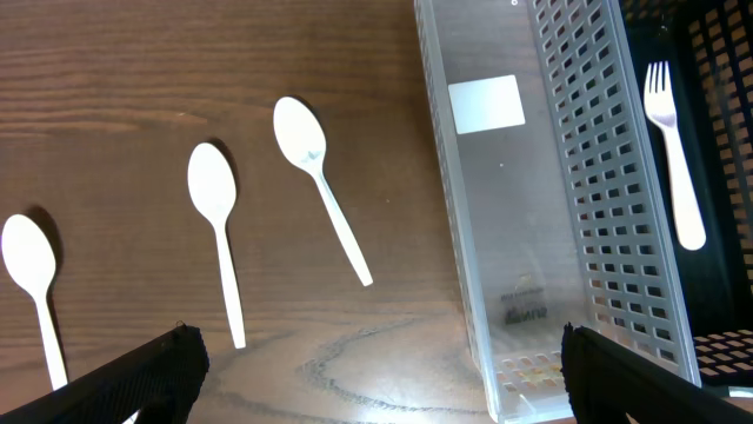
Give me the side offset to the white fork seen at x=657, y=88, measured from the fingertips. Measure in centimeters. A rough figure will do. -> right by 24
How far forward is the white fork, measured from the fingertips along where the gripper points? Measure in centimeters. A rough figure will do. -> 27
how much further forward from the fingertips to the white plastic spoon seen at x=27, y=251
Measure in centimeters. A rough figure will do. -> 19
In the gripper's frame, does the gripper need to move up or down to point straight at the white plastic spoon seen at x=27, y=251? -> down
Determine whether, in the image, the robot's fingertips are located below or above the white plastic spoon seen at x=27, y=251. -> below
